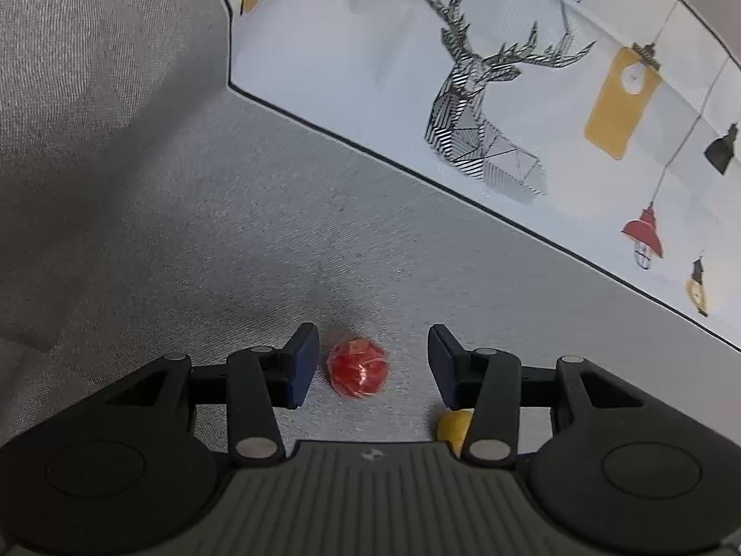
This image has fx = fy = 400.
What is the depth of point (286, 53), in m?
0.275
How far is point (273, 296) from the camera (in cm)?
21.1
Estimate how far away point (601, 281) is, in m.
0.323
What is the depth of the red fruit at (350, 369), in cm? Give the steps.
Real size ≈ 3.0 cm
Edge pixels: (329, 375), (387, 361)
Apparent size = sqrt((387 - 329)^2 + (375 - 361)^2) = 60 px
Depth = focal length * real size / apparent size = 400 * 3.0 / 60 = 20.0 cm
